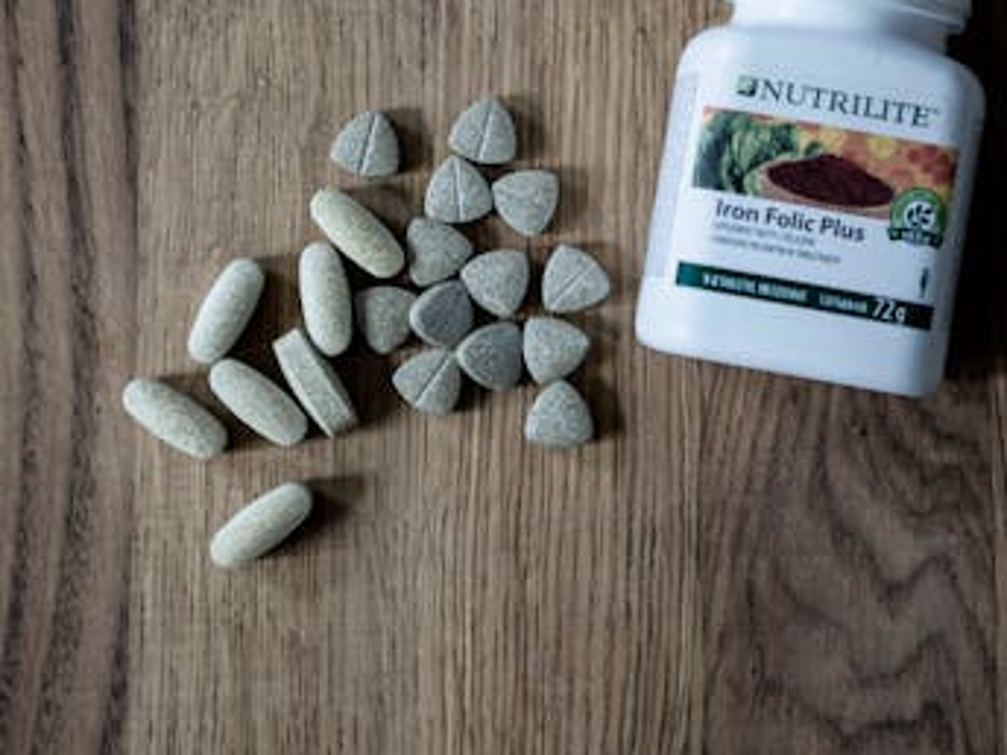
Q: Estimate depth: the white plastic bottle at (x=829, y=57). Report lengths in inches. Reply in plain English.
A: It's roughly 13.5 inches from the lens.
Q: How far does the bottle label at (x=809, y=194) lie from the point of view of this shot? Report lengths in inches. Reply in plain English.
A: The depth is 13.4 inches.
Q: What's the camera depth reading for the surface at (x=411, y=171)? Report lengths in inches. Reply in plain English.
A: 15.1 inches or so.
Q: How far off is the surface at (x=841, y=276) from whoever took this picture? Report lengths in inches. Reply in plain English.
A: 13.4 inches or so.
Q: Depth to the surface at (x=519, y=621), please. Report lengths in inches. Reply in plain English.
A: Depth: 14.9 inches.
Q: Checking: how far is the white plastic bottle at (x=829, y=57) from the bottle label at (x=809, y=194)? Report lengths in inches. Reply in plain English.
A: I get 0.9 inches.
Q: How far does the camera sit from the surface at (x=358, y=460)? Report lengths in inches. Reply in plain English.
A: 15.0 inches from the camera.
